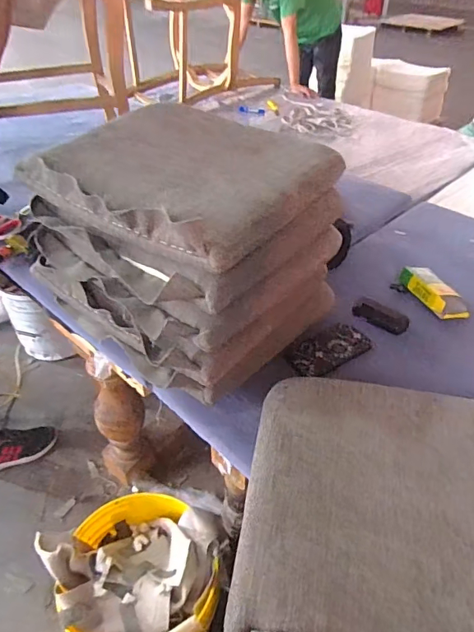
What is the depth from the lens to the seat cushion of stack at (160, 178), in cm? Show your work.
Opposite edges: (17, 171), (343, 159)
Real size across the line of sight ≈ 53.3 cm
Size in pixels = sqrt((343 - 17)^2 + (171 - 159)^2) = 326 px
Focal length ≈ 460 px
Distance = focal length * real size / size in pixels = 460 * 53.3 / 326 = 75.2 cm
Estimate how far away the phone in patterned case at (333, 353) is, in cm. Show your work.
Opposite edges: (292, 369), (358, 330)
Real size across the line of sight ≈ 14.1 cm
Size in pixels = sqrt((358 - 292)^2 + (369 - 330)^2) = 77 px
Distance = focal length * real size / size in pixels = 460 * 14.1 / 77 = 84.2 cm
